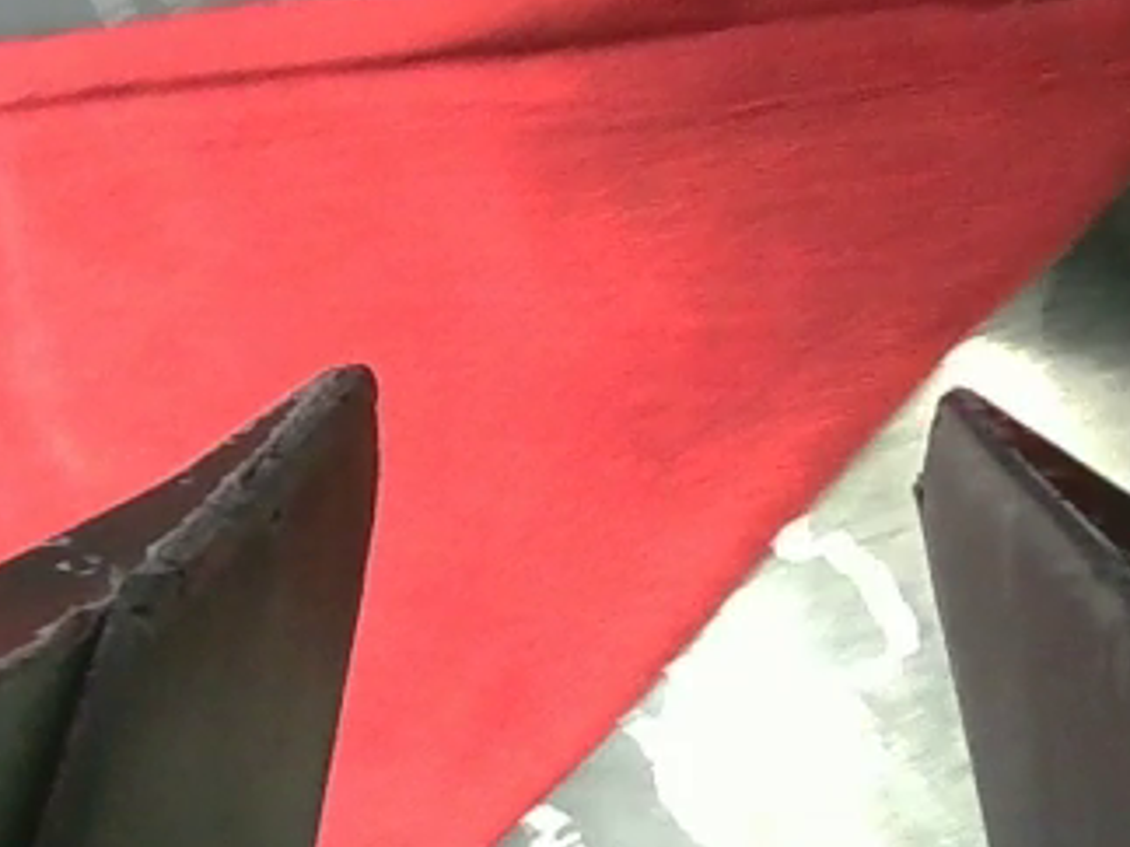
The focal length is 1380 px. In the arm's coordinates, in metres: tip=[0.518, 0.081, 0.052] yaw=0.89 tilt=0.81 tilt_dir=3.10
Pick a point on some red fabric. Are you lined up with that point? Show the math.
Red fabric: pixel (648, 225)
Spot straight below the gripper: (783, 330)
Gap right in the picture: about -0.019 m
Gap up in the picture: about 0.011 m
Picture right, in the arm's axes = (cos(yaw), sin(yaw)) = (cos(0.89), sin(0.89)) = (0.629, 0.777)
Picture up, in the arm's axes = (-sin(yaw), cos(yaw)) = (-0.777, 0.629)
Move = gap right * picture right + gap up * picture up = -0.019 * (0.629, 0.777) + 0.011 * (-0.777, 0.629) = (-0.020, -0.008) m
Goal = tip + move = (0.518, 0.081) + (-0.020, -0.008) = (0.498, 0.073) m
Length of the move = sqrt((-0.020)^2 + (-0.008)^2) = 0.022 m
Lined up (within 0.02 m)? 0.022 >= 0.02, so no
